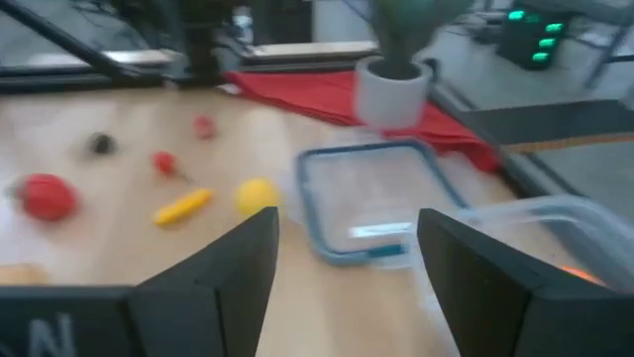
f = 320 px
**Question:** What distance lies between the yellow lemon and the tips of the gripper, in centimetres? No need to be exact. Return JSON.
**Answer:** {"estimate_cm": 21}

